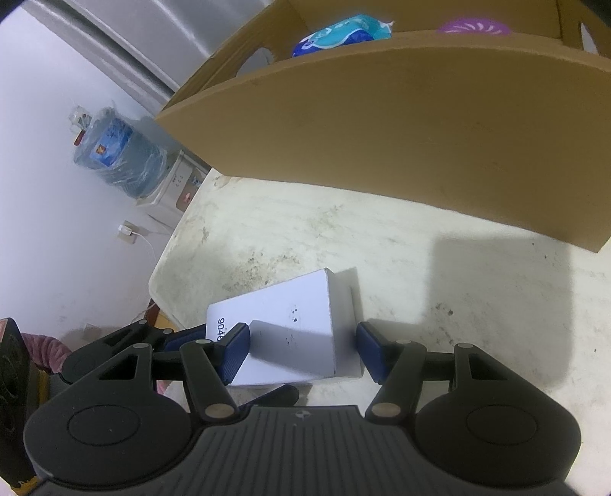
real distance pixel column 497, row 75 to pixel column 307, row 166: 16 cm.
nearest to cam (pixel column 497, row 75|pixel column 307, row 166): Pixel column 497, row 75.
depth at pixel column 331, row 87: 12 cm.
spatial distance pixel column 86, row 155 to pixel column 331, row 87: 107 cm.
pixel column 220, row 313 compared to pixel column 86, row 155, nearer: Pixel column 220, row 313.
